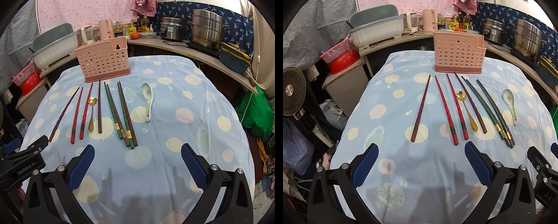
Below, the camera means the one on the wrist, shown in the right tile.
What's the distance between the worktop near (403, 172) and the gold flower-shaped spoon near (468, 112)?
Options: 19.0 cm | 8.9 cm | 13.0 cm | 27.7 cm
19.0 cm
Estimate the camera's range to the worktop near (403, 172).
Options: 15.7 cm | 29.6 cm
15.7 cm
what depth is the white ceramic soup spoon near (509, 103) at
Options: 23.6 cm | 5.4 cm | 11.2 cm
23.6 cm
